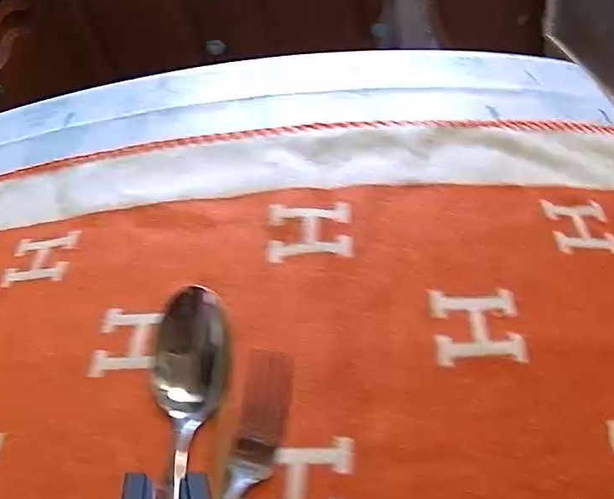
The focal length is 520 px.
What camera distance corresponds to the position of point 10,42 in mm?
793

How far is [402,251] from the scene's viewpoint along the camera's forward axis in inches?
11.33

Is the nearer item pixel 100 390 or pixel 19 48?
pixel 100 390

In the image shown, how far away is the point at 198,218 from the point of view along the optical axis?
12.54 inches

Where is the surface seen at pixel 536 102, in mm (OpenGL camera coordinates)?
(203, 131, -407)

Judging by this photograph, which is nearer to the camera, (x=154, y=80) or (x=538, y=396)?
(x=538, y=396)

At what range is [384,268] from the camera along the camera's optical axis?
280 mm

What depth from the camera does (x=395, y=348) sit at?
0.800 ft

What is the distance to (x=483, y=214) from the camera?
1.004 feet

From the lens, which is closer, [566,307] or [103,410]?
[103,410]

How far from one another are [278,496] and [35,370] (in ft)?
0.493

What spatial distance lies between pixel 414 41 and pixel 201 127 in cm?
82.0

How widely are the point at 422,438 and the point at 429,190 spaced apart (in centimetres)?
16.4

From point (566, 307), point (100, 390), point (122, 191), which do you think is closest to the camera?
point (100, 390)

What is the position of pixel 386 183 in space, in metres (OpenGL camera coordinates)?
(0.052, 0.043, -0.329)

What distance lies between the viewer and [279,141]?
36.9 cm

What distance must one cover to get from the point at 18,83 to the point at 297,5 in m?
0.593

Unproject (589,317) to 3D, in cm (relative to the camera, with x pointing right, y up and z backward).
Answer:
(15.6, -2.7, -25.1)

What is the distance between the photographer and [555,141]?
14.18 inches

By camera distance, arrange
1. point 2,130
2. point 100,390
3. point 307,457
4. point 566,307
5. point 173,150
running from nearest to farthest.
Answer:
point 307,457 → point 100,390 → point 566,307 → point 173,150 → point 2,130

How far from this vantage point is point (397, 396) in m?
0.226

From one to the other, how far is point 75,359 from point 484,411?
208 mm

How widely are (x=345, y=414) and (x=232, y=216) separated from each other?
0.147 m
